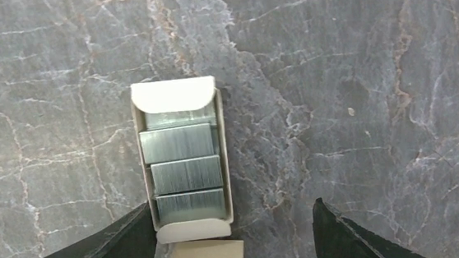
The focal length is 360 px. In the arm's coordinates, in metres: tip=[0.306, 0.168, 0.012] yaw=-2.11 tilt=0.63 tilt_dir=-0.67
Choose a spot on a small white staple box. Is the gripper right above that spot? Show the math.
Small white staple box: pixel (220, 148)
Going straight down, the gripper lands at: (234, 209)
Error right in the image ≈ -0.006 m
Error up in the image ≈ 0.028 m
Image right, in the arm's axes = (cos(yaw), sin(yaw)) = (cos(-2.11), sin(-2.11)) = (-0.513, -0.858)
Image up, in the arm's axes = (-sin(yaw), cos(yaw)) = (0.858, -0.513)
Move = error right × image right + error up × image up = -0.006 × (-0.513, -0.858) + 0.028 × (0.858, -0.513) = (0.027, -0.009) m
Goal = tip + move = (0.306, 0.168) + (0.027, -0.009) = (0.333, 0.159) m
Distance to move = √(0.027² + (-0.009)²) = 0.028 m
Lined up (within 0.02 m)? 0.028 ≥ 0.02, so no
